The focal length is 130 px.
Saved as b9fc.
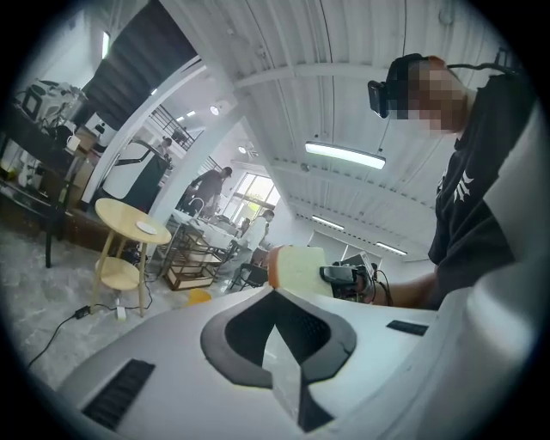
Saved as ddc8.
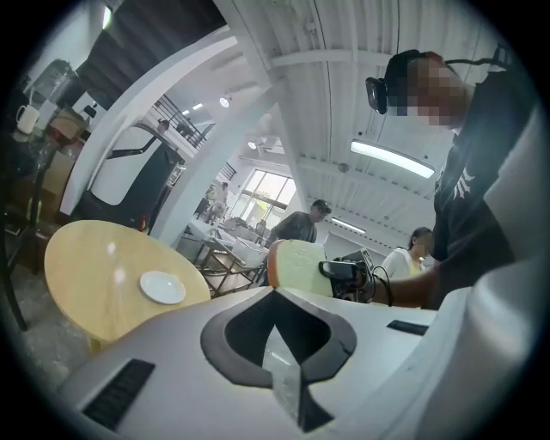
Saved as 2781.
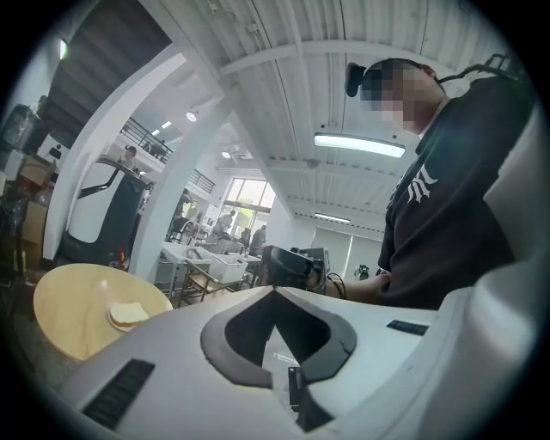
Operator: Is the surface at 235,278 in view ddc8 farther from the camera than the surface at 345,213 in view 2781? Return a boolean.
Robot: False
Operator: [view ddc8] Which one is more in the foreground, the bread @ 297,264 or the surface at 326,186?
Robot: bread @ 297,264
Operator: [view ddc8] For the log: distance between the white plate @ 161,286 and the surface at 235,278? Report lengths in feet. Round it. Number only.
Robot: 3
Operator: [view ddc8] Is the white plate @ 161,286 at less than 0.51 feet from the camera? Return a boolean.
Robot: False
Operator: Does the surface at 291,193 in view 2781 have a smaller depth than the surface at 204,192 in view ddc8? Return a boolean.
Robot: False
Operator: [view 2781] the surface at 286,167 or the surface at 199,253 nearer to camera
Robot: surface at 199,253
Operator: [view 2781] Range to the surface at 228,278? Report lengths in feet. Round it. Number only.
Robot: 4
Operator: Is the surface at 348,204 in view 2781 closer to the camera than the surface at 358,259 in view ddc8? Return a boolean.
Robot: False
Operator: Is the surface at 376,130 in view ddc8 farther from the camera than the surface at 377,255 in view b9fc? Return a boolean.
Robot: False
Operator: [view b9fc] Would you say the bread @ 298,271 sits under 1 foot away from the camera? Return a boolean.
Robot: True
